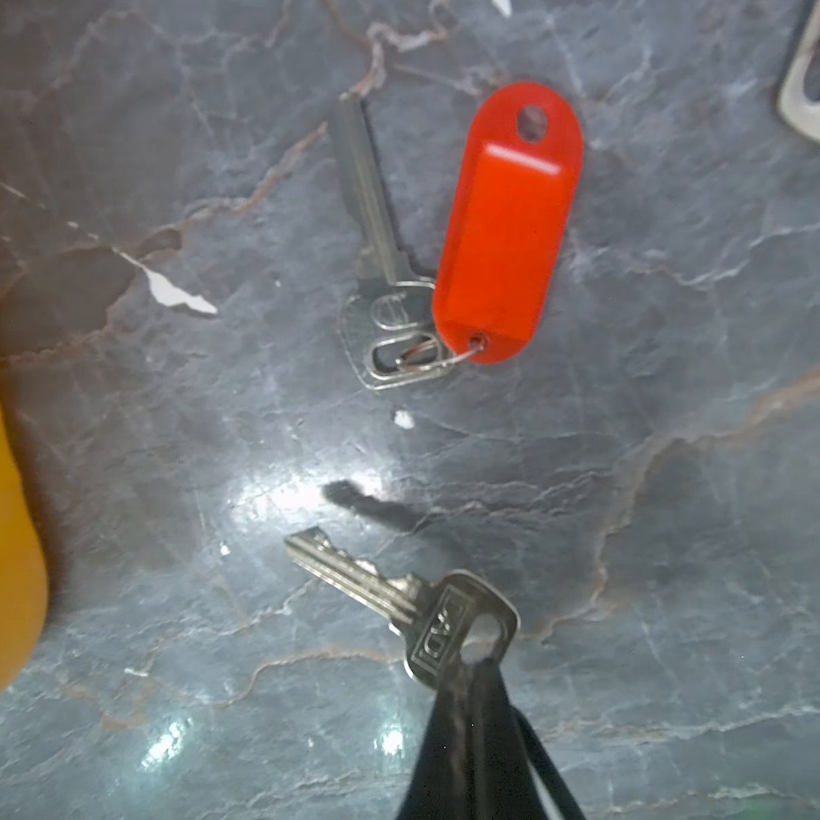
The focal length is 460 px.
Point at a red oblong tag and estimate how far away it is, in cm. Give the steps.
Position in the image: (518, 178)
Endpoints: (453, 209), (562, 236)
Apparent size = sqrt((562 - 453)^2 + (236 - 209)^2) = 112 px
Real size ≈ 2.2 cm
Depth = focal length * real size / apparent size = 460 * 2.2 / 112 = 9.0 cm
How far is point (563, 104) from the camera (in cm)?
8.6
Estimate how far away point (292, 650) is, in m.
0.125
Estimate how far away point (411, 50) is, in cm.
8.6
